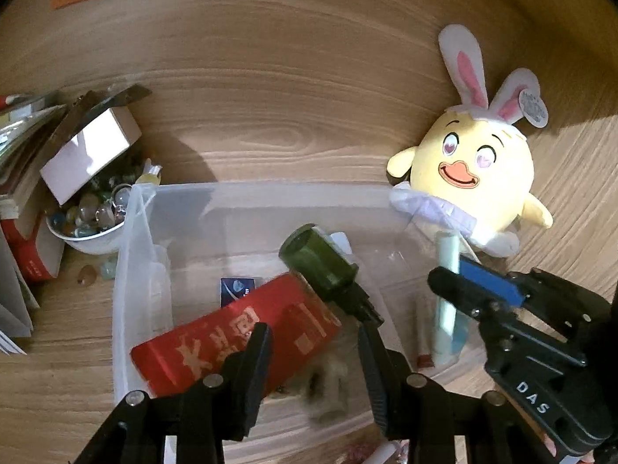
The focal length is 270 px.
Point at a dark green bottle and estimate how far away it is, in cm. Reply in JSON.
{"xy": [319, 261], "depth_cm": 19.5}
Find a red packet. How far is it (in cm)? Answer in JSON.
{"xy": [212, 342], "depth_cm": 12.7}
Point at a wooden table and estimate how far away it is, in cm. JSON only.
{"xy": [300, 123], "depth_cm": 25.5}
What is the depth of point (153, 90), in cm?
16.5
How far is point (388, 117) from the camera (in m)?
0.28
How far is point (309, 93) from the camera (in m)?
0.23
